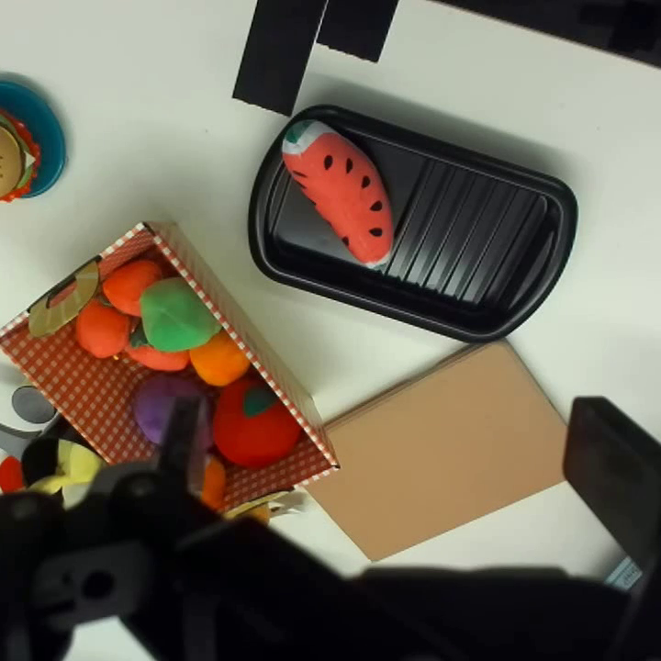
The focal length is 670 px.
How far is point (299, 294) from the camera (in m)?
0.613
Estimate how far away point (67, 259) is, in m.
0.629
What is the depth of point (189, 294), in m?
0.547
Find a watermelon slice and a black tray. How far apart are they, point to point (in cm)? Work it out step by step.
Watermelon slice: at (329, 166), depth ≈ 49.3 cm
Black tray: at (484, 214), depth ≈ 55.0 cm
Offset across the image ≈ 13.6 cm
Depth offset = 55.0 - 49.3 = 5.7 cm
Straight-line distance = √(offset across the image² + depth offset²) = √(13.6² + 5.7²) = 14.7 cm
